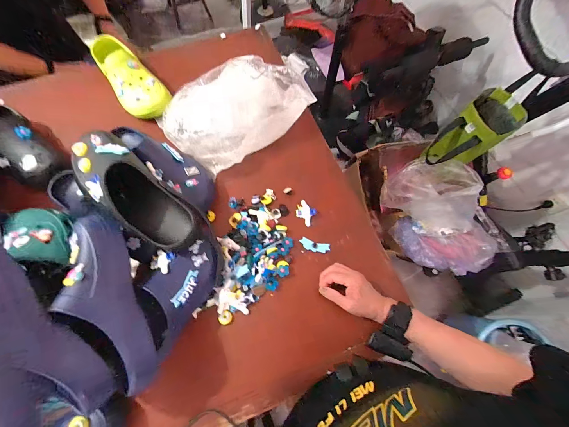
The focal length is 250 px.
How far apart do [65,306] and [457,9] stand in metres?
1.526

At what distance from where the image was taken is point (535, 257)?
0.901 m

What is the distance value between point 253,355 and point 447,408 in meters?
0.304

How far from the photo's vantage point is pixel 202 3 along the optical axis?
1.935 metres

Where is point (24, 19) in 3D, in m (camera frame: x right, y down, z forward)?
(-0.808, -0.603, 0.789)

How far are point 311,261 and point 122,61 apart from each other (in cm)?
65.8

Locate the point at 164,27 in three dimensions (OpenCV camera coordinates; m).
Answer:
(-1.016, -1.573, 2.149)

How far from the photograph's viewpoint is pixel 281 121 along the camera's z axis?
597 mm

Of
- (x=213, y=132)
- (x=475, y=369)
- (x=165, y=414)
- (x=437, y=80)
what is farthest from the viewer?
(x=437, y=80)

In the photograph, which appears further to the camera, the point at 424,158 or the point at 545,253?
the point at 545,253

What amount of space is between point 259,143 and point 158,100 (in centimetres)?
28.1

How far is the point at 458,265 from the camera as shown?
0.851 meters

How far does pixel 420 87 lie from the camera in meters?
1.013

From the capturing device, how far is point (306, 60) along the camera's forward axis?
1618 mm

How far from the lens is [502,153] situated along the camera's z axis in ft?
3.318

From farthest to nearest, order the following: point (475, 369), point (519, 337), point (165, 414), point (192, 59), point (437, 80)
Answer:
point (437, 80)
point (519, 337)
point (192, 59)
point (165, 414)
point (475, 369)

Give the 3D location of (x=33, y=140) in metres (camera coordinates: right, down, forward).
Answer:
(-0.576, -0.166, 0.581)

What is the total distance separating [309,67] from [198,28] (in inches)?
44.65

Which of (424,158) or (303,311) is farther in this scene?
(424,158)

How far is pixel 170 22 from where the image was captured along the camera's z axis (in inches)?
83.92

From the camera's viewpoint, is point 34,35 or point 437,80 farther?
point 437,80

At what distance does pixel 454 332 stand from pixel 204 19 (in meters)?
2.526

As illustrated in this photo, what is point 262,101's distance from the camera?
1.857ft
